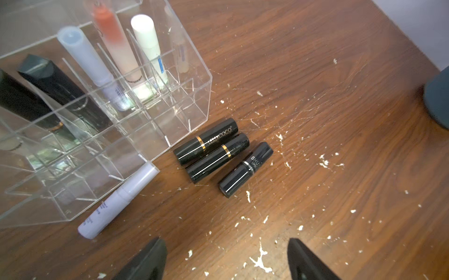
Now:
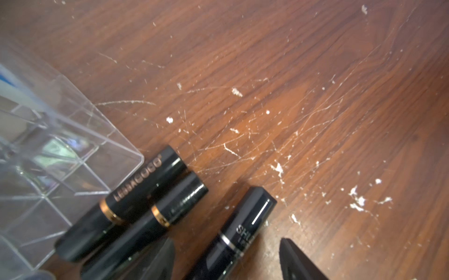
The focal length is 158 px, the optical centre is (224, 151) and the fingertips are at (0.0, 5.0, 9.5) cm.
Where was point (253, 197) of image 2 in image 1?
[261, 146]
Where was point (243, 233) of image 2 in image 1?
[254, 160]
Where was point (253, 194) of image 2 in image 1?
[262, 145]
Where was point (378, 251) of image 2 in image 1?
[334, 190]
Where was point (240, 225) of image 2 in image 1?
[253, 156]
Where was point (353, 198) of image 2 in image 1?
[321, 160]
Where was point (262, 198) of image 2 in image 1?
[266, 148]
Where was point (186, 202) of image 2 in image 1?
[239, 146]
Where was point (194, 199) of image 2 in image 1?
[244, 146]
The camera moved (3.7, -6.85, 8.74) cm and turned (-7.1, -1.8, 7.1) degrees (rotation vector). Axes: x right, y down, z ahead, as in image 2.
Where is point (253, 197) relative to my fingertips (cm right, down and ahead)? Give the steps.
Match in image 1: (261, 146)
Lens distortion: small
Corrected for the turn = (261, 146) rotated by (7.1, 1.8, -7.1) degrees = (265, 121)
Disparity in y = 121 - 197 = -76 px
Pixels from centre = 121 - 151 = -30 px
Depth = (focal length * move down - pixels from centre * move ahead) / disparity = (158 * (-6.85) - (-30) * 8.74) / (-76) = (-1082.3 - (-262.2)) / (-76) = -820.1 / (-76) = 10.8 cm
Right of the camera ~ 2.0 cm
Down from the camera ~ 2.9 cm
From the fingertips = (right, down, depth) - fingertips = (2.0, 2.9, 10.8) - (0.0, 5.0, 9.5) = (2.0, -2.1, 1.3) cm
Is that point where the fingertips would close? no
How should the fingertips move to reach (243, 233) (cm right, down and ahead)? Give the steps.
Match in image 1: (254, 160)
Lens distortion: small
Corrected for the turn = (254, 160) rotated by (7.1, 1.8, -7.1) degrees = (259, 136)
Disparity in y = 136 - 233 = -97 px
Pixels from centre = 136 - 151 = -15 px
Depth = (focal length * move down - pixels from centre * move ahead) / disparity = (158 * (-6.85) - (-15) * 8.74) / (-97) = (-1082.3 - (-131.1)) / (-97) = -951.2 / (-97) = 9.8 cm
Right of the camera ~ 1.2 cm
Down from the camera ~ 4.7 cm
From the fingertips = (right, down, depth) - fingertips = (1.2, 4.7, 9.8) - (0.0, 5.0, 9.5) = (1.2, -0.3, 0.3) cm
Is that point where the fingertips would close? yes
